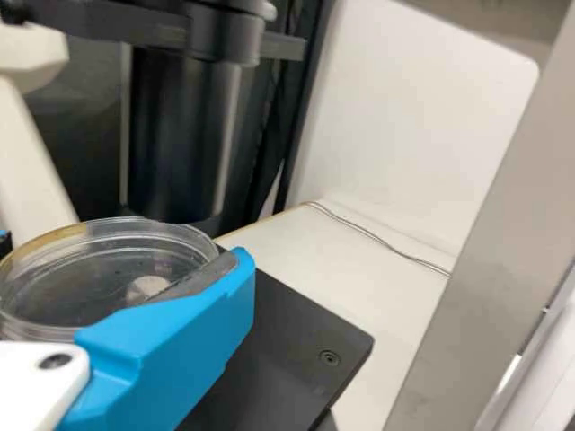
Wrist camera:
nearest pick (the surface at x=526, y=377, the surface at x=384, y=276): The surface at x=526, y=377
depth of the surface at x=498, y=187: 11 centimeters
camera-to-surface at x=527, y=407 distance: 17 centimeters
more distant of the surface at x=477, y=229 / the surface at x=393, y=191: The surface at x=393, y=191
